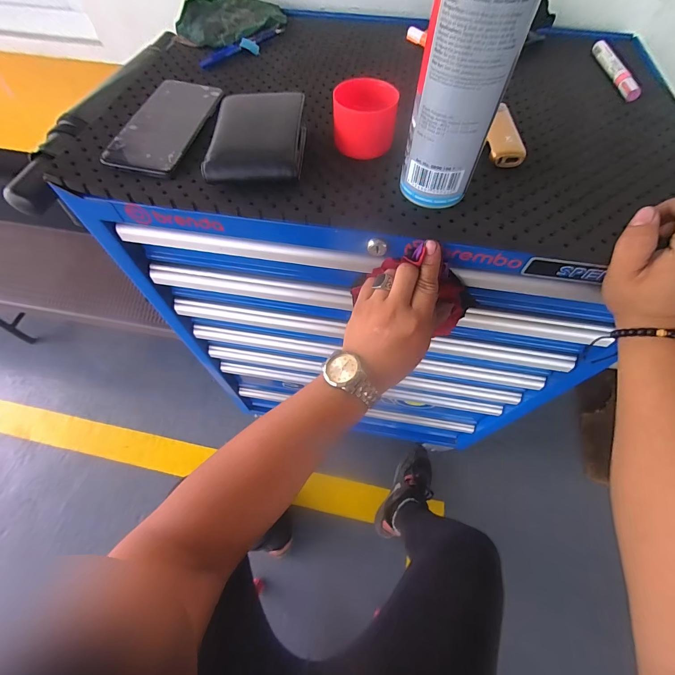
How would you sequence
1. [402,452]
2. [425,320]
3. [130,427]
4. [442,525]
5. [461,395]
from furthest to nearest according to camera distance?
[130,427]
[402,452]
[461,395]
[442,525]
[425,320]

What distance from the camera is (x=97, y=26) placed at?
632mm

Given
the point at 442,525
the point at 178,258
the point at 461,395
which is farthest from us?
the point at 461,395

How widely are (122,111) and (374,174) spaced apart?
0.299m

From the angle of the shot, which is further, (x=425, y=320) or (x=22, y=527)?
(x=22, y=527)

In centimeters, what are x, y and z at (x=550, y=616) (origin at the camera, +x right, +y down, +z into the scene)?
(56.5, 74.1, 87.5)

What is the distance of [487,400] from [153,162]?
2.189 ft

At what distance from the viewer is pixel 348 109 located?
326 mm

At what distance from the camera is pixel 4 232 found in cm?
96.2

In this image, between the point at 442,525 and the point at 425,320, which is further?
the point at 442,525

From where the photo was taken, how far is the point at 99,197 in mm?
328

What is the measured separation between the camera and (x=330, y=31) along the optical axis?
495mm

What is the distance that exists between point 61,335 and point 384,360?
5.077 ft

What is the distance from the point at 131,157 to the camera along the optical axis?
0.332 meters

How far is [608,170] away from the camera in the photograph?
0.343 metres

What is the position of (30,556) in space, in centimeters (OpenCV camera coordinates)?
(-99.7, 71.1, 106.7)

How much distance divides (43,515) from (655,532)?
1.540m

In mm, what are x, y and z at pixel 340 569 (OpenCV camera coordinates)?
(10, 659, 935)

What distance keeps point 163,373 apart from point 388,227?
1.169 meters

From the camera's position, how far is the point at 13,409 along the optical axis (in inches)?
48.44

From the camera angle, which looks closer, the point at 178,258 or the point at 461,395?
the point at 178,258

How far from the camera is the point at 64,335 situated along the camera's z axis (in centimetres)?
134.5

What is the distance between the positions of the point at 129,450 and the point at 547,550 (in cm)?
133.4
